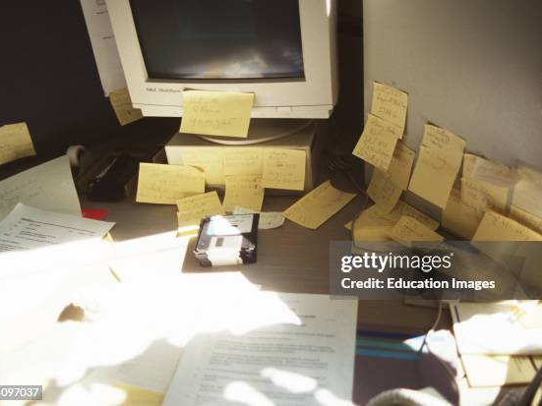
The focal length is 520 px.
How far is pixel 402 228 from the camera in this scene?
977 mm

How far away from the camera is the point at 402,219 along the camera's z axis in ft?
3.25

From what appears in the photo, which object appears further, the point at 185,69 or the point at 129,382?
the point at 185,69

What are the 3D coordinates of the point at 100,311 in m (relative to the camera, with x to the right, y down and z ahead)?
(-0.29, 0.18, 0.89)

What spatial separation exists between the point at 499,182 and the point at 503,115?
0.11 metres

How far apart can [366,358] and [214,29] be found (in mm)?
674

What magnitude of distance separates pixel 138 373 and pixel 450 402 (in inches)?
17.7

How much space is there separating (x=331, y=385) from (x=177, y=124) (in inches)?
34.0

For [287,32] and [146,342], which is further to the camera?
[287,32]

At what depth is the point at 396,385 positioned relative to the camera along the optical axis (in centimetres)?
73

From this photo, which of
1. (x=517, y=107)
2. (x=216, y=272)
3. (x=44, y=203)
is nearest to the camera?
(x=517, y=107)

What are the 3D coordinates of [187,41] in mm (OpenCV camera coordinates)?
(-169, -327, 1062)

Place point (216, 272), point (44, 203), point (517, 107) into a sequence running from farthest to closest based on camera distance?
point (44, 203)
point (216, 272)
point (517, 107)

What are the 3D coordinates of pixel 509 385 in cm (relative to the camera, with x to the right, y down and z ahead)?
(32, 25, 71)

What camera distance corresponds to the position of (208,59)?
3.52 feet

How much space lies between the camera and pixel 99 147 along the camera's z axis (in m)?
1.34

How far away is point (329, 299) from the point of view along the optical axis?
87 cm

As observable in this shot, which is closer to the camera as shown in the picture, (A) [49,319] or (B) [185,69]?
(A) [49,319]

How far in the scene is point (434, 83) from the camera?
866mm

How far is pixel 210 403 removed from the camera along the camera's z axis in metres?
0.74

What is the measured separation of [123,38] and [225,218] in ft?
1.41

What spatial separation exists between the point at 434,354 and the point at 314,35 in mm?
591

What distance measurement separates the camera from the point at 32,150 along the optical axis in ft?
4.19
